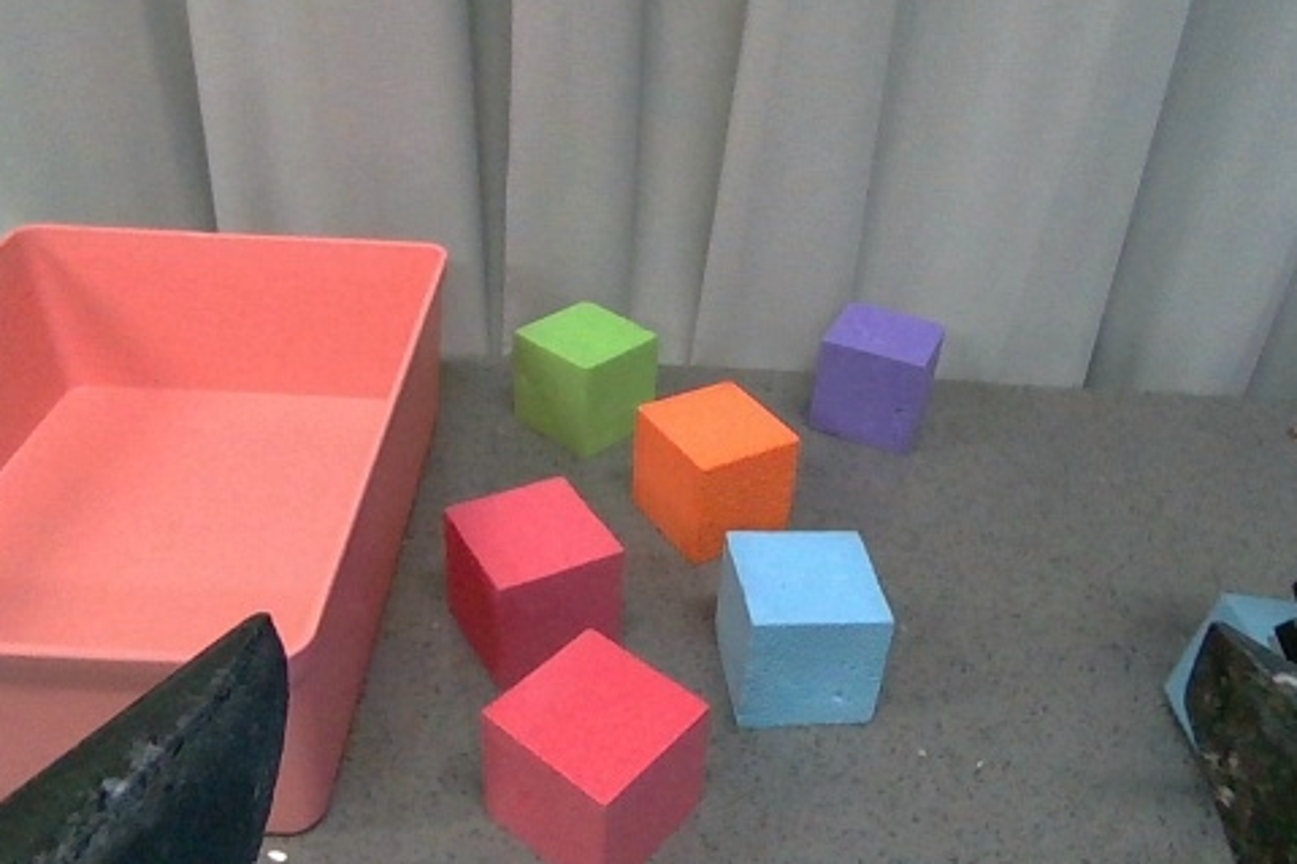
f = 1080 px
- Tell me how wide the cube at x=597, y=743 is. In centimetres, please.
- 8.1 centimetres.
